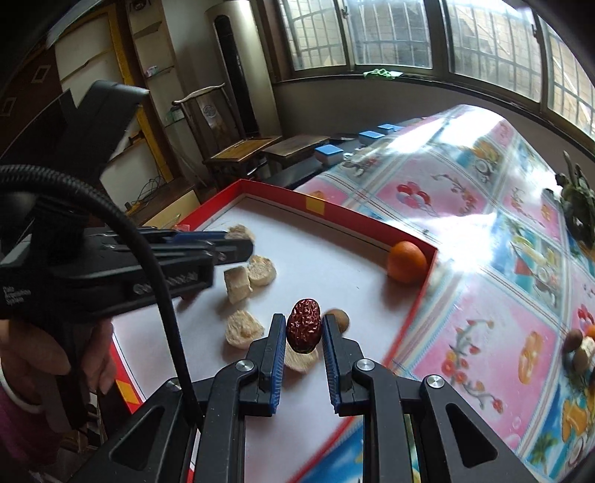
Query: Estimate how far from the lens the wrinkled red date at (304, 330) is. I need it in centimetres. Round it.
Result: roughly 11 cm
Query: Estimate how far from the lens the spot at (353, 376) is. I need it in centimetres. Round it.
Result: roughly 8 cm
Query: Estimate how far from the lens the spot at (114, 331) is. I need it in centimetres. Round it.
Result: roughly 19 cm
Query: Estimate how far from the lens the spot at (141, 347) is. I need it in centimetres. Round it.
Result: roughly 18 cm
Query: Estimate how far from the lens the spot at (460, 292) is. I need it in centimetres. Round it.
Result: roughly 17 cm
